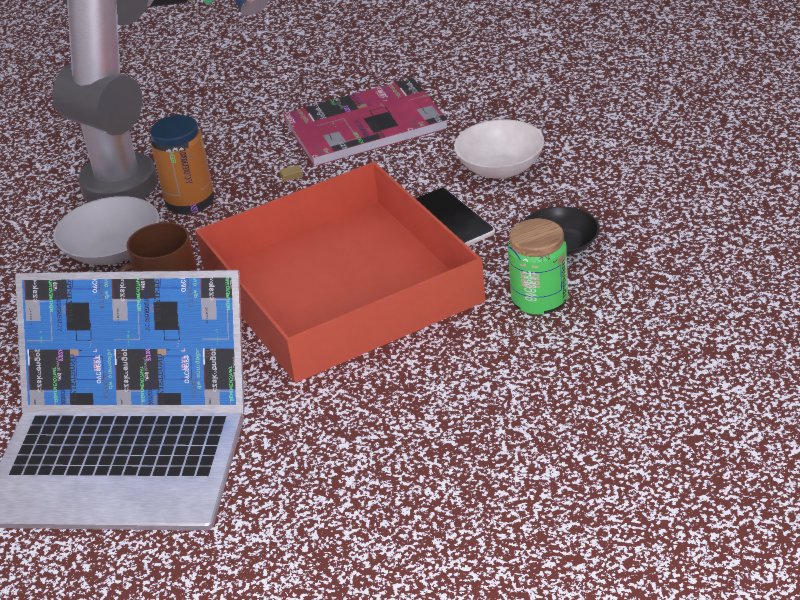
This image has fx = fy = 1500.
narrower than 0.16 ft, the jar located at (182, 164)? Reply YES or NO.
NO.
